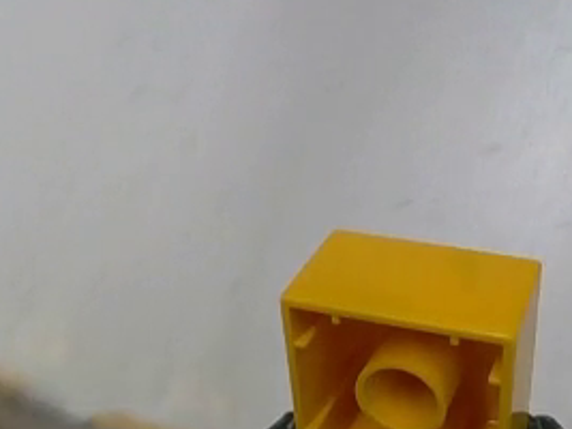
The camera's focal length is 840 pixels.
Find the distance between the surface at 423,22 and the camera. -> 14.0 inches
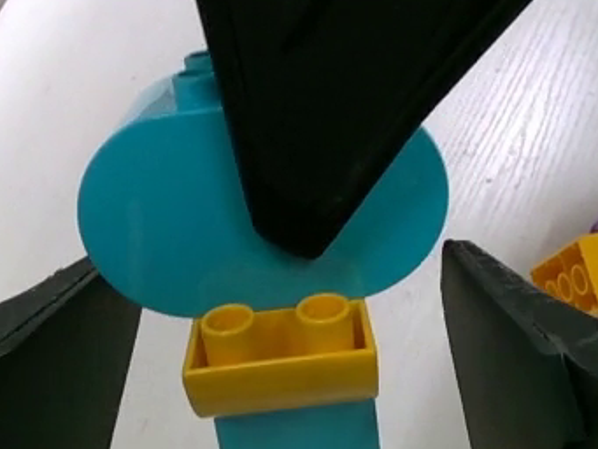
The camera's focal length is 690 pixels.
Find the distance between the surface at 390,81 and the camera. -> 3.9 inches
